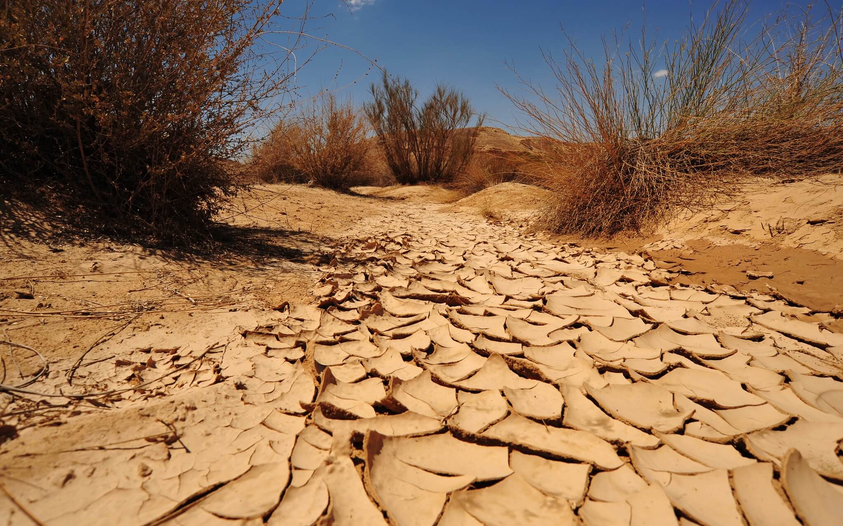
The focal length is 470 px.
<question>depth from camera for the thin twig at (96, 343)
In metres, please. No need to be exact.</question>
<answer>roughly 0.68 metres</answer>
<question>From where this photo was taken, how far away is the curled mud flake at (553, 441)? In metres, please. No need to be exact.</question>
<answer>roughly 0.52 metres</answer>
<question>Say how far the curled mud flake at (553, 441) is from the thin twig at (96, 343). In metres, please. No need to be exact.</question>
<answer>roughly 0.64 metres</answer>
